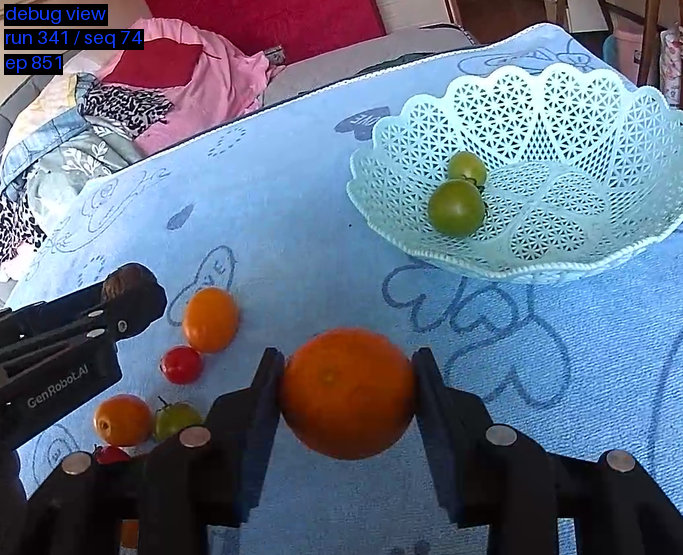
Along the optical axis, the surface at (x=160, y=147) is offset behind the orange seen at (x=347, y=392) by 110.2 cm.
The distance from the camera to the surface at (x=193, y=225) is 38.3 cm.
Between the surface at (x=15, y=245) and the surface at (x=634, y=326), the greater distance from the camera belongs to the surface at (x=15, y=245).
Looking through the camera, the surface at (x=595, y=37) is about 201.5 cm away.
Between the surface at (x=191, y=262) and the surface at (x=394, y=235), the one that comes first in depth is the surface at (x=394, y=235).
